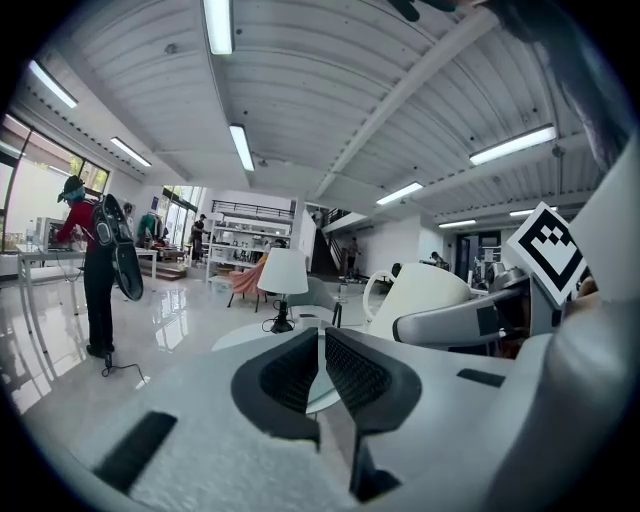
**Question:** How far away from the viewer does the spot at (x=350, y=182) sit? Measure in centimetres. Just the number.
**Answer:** 339.1

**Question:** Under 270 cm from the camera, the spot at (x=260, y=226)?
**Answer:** no

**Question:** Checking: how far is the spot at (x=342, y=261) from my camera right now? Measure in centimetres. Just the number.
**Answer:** 552.3

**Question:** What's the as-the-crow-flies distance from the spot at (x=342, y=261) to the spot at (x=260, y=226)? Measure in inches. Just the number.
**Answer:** 122.5

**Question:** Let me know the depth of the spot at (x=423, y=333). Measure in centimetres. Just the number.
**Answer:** 9.9

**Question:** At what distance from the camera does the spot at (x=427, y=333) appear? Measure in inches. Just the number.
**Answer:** 3.9

